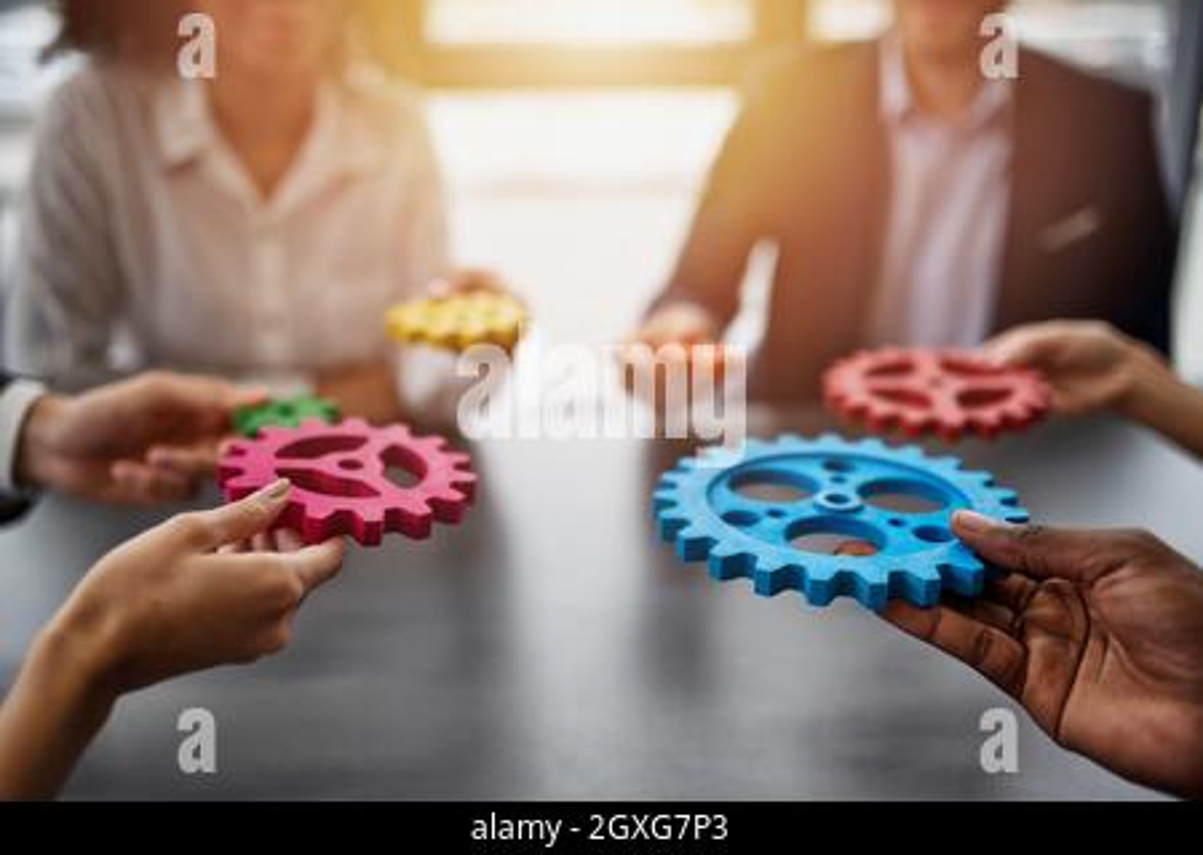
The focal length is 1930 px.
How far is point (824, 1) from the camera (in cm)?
213.0
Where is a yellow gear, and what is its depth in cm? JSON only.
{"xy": [458, 321], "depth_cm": 130.7}
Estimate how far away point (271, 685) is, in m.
1.04
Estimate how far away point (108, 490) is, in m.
1.23
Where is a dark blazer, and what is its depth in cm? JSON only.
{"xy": [848, 188], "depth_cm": 169.4}
